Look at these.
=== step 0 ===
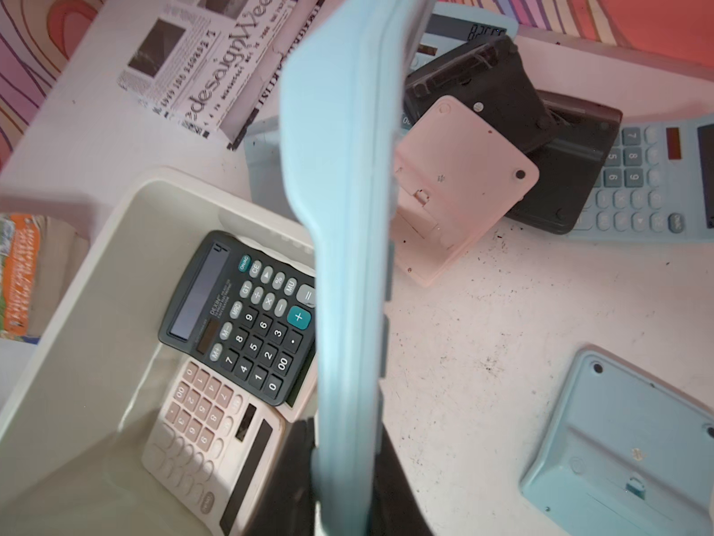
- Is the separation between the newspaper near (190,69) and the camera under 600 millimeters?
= yes
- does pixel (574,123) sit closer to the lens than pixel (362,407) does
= no
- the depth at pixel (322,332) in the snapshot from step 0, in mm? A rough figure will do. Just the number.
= 62
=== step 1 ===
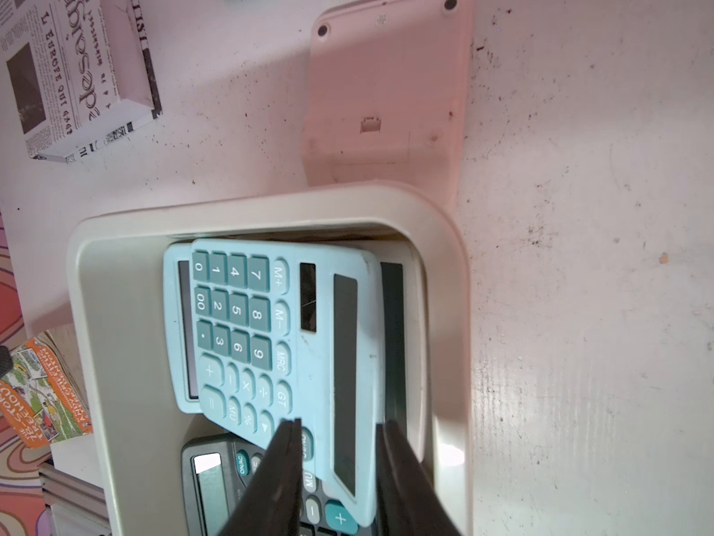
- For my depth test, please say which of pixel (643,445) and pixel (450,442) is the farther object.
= pixel (643,445)
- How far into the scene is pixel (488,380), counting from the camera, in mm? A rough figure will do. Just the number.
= 242
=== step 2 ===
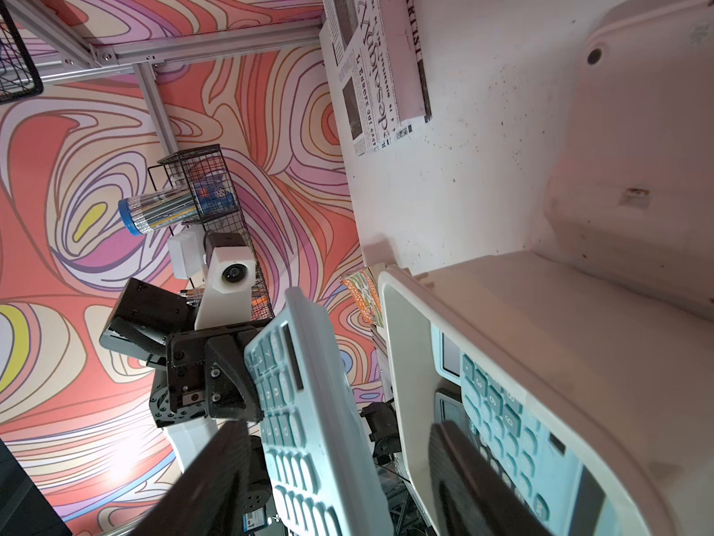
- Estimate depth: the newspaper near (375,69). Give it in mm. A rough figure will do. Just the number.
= 391
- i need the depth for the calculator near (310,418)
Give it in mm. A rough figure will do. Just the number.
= 153
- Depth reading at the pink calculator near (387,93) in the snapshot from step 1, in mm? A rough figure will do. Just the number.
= 215
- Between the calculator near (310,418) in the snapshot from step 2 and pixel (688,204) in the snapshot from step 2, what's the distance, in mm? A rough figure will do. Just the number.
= 217
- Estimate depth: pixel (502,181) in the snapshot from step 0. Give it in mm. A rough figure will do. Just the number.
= 279
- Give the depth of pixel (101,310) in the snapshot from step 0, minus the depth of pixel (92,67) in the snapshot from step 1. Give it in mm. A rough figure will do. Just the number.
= -44
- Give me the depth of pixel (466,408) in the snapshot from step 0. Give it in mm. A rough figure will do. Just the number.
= 306
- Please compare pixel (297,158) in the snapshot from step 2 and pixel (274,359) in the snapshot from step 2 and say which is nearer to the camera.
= pixel (274,359) in the snapshot from step 2
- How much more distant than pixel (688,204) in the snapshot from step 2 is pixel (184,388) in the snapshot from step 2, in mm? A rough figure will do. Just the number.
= 110
